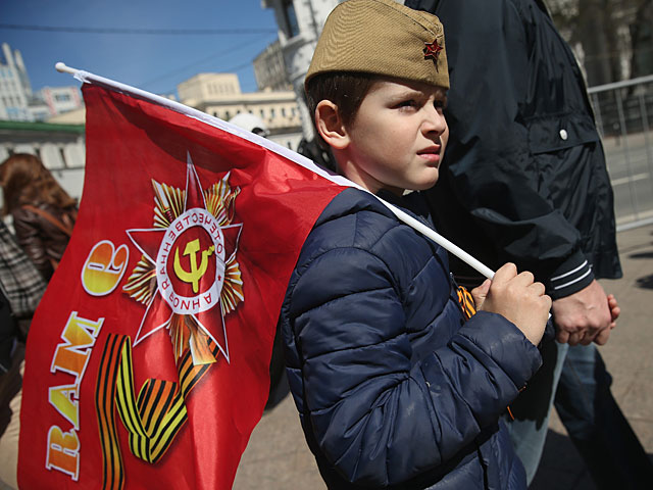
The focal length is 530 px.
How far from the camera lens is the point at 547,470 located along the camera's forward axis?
2629 millimetres

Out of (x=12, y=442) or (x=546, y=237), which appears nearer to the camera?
(x=546, y=237)

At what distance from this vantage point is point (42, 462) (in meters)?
1.72

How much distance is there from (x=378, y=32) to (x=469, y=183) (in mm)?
597

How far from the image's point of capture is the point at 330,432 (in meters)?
1.08

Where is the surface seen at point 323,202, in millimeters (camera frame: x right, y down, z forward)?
(-6, -98, 1217)

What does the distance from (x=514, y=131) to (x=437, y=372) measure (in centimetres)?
86

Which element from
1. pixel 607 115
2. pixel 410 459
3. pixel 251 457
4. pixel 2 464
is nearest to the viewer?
pixel 410 459

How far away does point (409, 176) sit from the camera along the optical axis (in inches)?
52.6

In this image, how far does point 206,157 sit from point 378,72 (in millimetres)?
561

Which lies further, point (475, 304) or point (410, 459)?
point (475, 304)

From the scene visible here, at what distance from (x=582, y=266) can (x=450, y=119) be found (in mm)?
601

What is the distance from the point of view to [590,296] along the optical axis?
1.57 m

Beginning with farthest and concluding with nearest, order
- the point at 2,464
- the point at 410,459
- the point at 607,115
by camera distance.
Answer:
1. the point at 607,115
2. the point at 2,464
3. the point at 410,459

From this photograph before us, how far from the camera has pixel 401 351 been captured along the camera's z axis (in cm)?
113

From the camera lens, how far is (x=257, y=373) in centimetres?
137

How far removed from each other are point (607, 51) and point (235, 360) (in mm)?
32022

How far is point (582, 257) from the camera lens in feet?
5.24

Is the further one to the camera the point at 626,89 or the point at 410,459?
the point at 626,89

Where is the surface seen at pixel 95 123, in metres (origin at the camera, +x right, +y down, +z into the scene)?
(-0.80, -0.42, 1.81)

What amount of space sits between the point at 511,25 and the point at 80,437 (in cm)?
187

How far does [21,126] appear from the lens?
3909 centimetres

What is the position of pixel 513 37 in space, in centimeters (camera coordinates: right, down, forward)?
(59, -66, 166)
